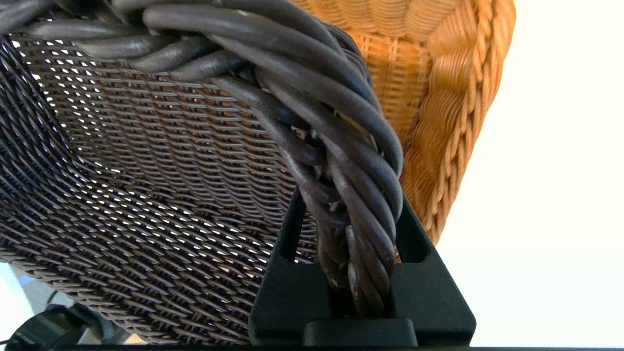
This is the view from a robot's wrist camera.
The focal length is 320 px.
Determine whether pixel (461,221) is positioned farther from the camera than pixel (534,77).
yes
Could you estimate how far pixel (537,141) is from the camera in millimeters? A rough figure will do.
256
I'd like the distance from the camera to pixel (489,165). In millimeters, please. A rough figure will do.
275
What is the Euclidean distance between pixel (565,225) and pixel (534,77) in millimeters? A rough figure will do.
128
